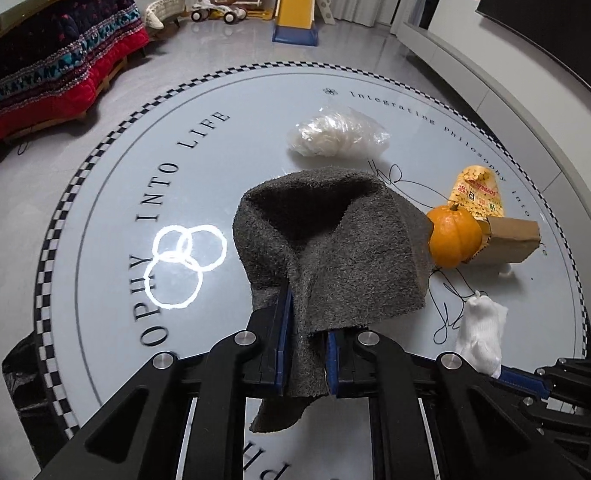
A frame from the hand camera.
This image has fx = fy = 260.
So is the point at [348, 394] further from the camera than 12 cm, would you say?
no
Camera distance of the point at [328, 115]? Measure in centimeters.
about 26.5 cm
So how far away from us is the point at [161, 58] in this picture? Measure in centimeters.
about 128.1 cm
